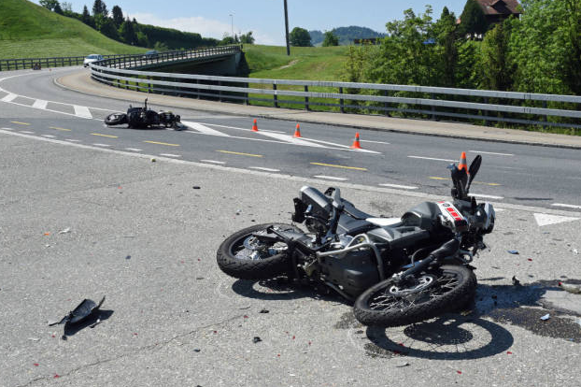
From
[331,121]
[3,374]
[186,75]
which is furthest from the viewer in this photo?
[186,75]

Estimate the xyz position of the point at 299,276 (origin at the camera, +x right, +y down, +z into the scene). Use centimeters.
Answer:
(9, 80, 577)

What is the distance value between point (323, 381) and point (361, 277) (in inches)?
44.5

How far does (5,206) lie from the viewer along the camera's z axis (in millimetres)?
9470

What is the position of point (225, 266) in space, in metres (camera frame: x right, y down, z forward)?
(-0.64, 0.72, 5.87)

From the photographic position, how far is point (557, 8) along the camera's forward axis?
51.5 m

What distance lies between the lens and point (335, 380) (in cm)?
426

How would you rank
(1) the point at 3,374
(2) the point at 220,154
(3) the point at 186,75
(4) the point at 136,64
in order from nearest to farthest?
(1) the point at 3,374
(2) the point at 220,154
(3) the point at 186,75
(4) the point at 136,64

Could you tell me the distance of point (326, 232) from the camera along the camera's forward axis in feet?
18.2

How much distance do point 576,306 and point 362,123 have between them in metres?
15.5

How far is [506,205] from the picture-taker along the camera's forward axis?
951cm

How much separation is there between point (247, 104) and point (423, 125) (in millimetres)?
10442

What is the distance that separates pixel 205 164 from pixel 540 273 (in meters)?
8.30

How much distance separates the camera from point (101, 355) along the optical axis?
470 centimetres

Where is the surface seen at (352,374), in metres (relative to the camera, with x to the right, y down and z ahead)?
(0.45, 1.32, 4.36)

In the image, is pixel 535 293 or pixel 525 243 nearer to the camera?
pixel 535 293

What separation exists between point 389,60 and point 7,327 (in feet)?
200

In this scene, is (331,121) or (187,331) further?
(331,121)

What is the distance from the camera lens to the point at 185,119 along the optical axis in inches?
861

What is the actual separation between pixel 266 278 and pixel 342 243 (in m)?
0.88

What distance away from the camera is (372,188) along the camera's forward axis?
10879 millimetres

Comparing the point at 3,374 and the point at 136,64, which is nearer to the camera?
the point at 3,374

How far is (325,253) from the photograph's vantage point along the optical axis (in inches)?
209
